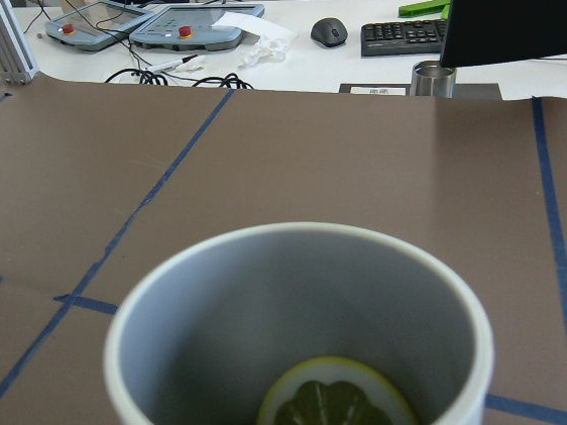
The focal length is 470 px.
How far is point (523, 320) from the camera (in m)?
0.35
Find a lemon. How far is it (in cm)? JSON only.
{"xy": [335, 398], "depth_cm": 12.3}
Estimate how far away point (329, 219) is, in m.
0.46
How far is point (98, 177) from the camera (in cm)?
57.5
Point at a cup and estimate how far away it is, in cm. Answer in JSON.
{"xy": [175, 345], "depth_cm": 12.3}
